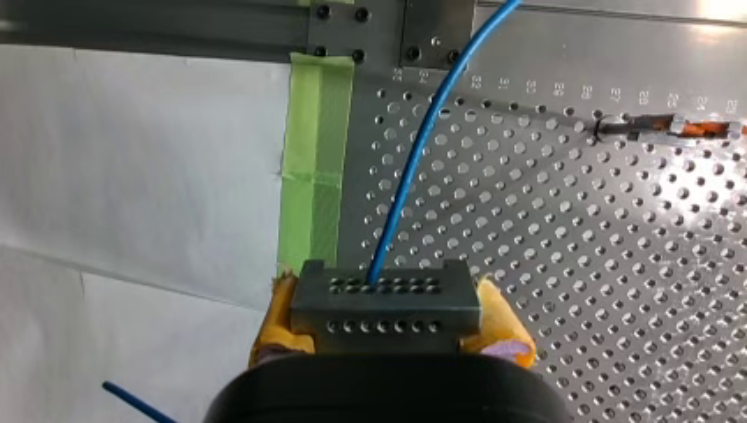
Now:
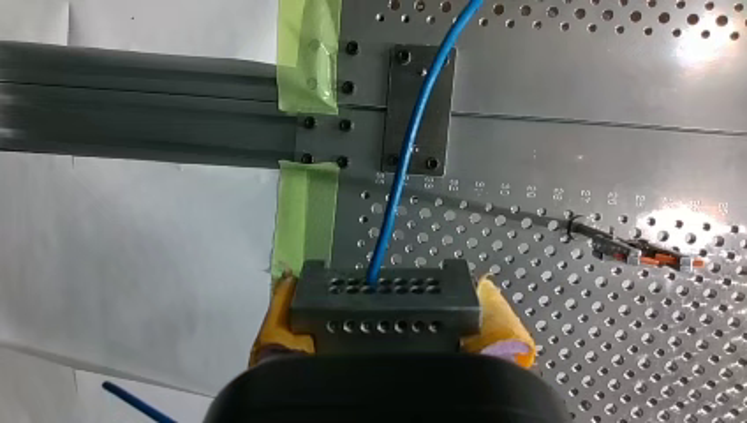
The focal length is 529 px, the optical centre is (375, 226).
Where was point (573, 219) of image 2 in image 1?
[601, 119]
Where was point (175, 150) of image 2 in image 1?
[181, 43]
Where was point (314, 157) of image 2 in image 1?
[328, 50]
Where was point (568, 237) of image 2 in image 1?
[594, 138]
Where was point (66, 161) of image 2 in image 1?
[67, 54]
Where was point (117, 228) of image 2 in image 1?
[122, 126]
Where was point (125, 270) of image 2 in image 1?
[132, 171]
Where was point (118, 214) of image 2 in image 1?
[123, 111]
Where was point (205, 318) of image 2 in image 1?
[214, 221]
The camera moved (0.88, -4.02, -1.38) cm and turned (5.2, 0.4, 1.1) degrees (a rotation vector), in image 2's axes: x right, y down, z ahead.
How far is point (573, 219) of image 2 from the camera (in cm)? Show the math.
Match in image 1: (601, 119)
Lens distortion: small
Corrected for the turn = (601, 119) rotated by (-5.2, -0.4, -1.1) degrees = (592, 164)
Disparity in y = 164 - 219 = -55 px
Pixels from centre = 164 - 226 = -62 px
Depth = (focal length × move down - pixels from centre × move ahead) / disparity = (529 × (-4.02) - (-62) × (-1.38)) / (-55) = (-2126.58 - 85.56) / (-55) = -2212.14 / (-55) = 40.2 cm
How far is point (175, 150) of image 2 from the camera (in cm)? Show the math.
Match in image 1: (181, 43)
Lens distortion: small
Corrected for the turn = (181, 43) rotated by (-5.2, -0.4, -1.1) degrees = (179, 99)
Disparity in y = 99 - 150 = -51 px
Pixels from centre = 99 - 226 = -127 px
Depth = (focal length × move down - pixels from centre × move ahead) / disparity = (529 × (-4.02) - (-127) × (-1.38)) / (-51) = (-2126.58 - 175.26) / (-51) = -2301.84 / (-51) = 45.1 cm
